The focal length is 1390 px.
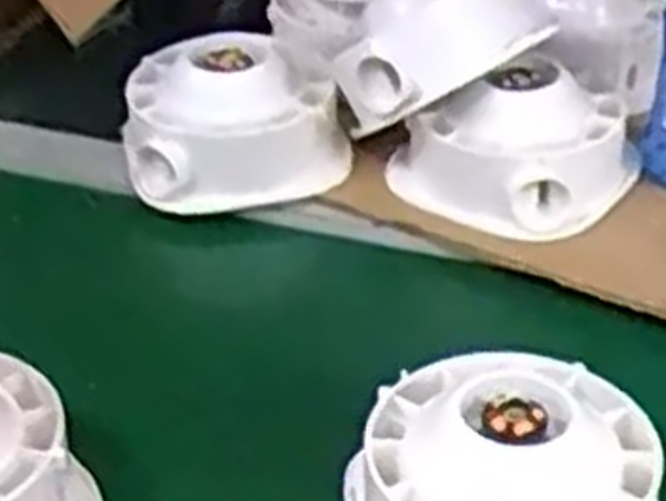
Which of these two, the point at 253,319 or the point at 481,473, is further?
the point at 253,319

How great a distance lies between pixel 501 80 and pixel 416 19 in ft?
0.198

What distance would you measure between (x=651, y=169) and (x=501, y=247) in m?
0.114

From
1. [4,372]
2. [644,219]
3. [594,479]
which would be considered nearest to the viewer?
[594,479]

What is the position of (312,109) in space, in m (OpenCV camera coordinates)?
(-0.012, -0.083, 0.818)

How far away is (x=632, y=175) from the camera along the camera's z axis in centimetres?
82.9

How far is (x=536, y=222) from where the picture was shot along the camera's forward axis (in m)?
0.778

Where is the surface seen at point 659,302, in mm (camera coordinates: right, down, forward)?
(170, 27, 722)

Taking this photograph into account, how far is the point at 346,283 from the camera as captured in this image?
0.822 meters

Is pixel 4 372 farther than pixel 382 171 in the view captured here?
No

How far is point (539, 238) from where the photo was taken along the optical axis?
30.73 inches

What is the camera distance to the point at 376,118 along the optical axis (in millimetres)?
789

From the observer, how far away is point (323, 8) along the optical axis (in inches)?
36.12

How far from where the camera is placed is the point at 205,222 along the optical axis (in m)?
0.855

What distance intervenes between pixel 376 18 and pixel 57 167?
0.899 feet

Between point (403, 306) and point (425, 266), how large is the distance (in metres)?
0.028

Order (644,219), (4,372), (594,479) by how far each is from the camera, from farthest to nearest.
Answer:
(644,219) → (4,372) → (594,479)

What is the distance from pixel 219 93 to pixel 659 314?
30.1 centimetres

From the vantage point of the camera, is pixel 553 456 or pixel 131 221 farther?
pixel 131 221

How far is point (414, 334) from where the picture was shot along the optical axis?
80.5 cm

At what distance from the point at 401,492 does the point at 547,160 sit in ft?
0.927

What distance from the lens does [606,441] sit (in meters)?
0.591

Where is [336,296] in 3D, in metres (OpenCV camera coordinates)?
(0.002, 0.027, 0.817)
